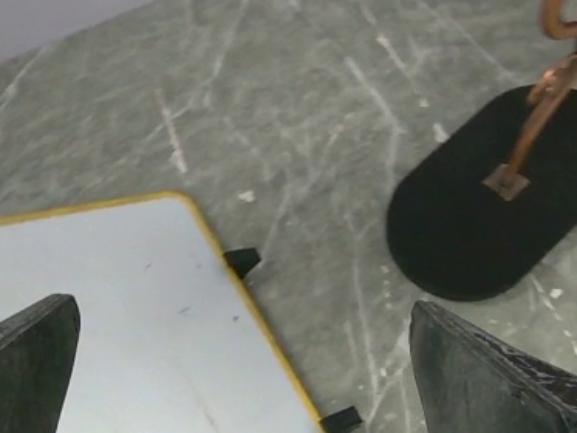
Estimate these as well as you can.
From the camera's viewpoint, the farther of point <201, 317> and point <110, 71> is point <110, 71>.
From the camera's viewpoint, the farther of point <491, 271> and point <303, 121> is point <303, 121>.
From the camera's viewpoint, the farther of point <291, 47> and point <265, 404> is point <291, 47>.
